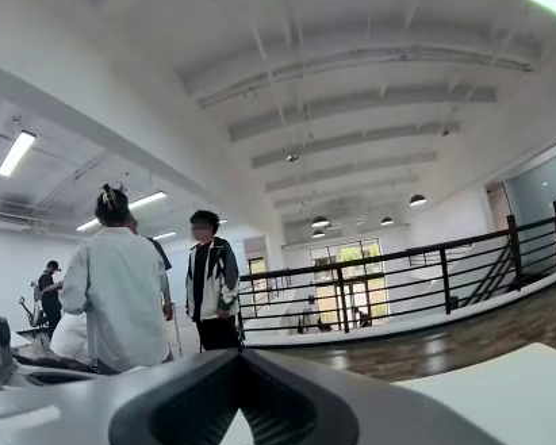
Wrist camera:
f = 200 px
depth from camera for point (229, 177)
I need it in feet.
=> 10.5 feet
What's the distance to point (200, 313) from the camera position? I need it in feet.
=> 4.5 feet
Work out how far point (158, 112) is from point (265, 133). I need it in feet.
=> 6.6 feet
Find the distance between point (145, 148) and the camera. I need it in feet.
=> 4.6 feet
Range to point (265, 133)? I need it in feet.
=> 11.0 feet
Is point (209, 169) nearer to the point the photo was taken from than point (259, 145)?
=> yes
